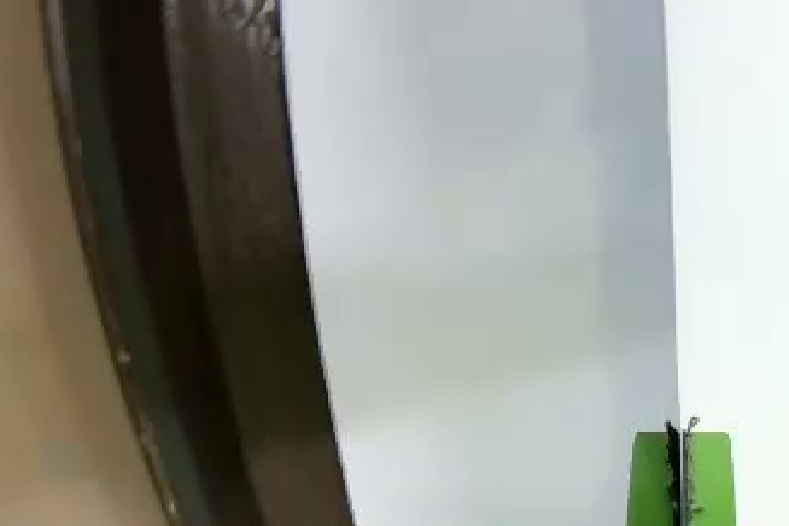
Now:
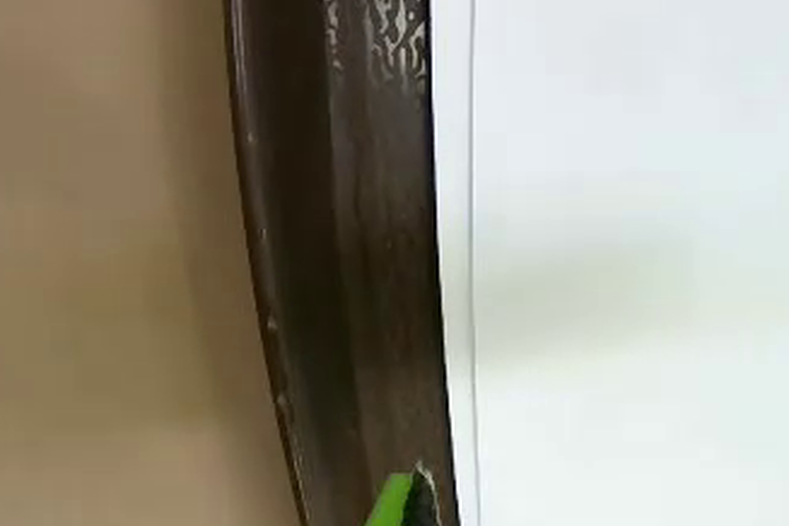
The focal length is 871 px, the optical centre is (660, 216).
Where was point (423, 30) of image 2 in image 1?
[272, 3]
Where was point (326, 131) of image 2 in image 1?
[171, 128]
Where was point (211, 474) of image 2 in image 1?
[85, 517]
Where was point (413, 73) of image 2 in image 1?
[264, 53]
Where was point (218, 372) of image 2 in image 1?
[79, 407]
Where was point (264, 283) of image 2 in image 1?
[111, 310]
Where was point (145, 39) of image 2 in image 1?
out of view
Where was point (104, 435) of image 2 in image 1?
out of view
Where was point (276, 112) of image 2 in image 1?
[112, 110]
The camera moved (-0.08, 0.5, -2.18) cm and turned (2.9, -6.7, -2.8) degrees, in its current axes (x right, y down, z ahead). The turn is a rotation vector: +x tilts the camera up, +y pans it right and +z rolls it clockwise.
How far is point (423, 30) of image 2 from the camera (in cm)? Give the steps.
Match in image 1: (272, 3)
Lens distortion: too large to triangulate
Depth ≈ 16.8 cm
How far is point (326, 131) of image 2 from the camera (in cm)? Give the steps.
Match in image 1: (171, 128)
Lens distortion: too large to triangulate
Depth ≈ 16.4 cm
